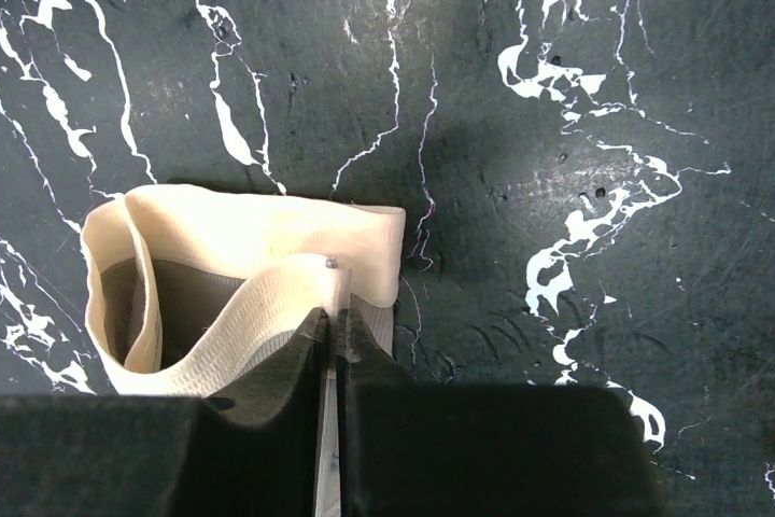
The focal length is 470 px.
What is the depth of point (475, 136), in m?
0.152
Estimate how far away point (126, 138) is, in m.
0.181
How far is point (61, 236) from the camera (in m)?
0.210
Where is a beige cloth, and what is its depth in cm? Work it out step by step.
Pixel: (310, 250)
Edges: (88, 288), (396, 295)
Span in pixels = √((396 - 88)² + (295 - 288)²) = 308 px
Real span ≈ 11.4 cm
Distance = focal length × real span / span in pixels = 470 × 11.4 / 308 = 17.4 cm
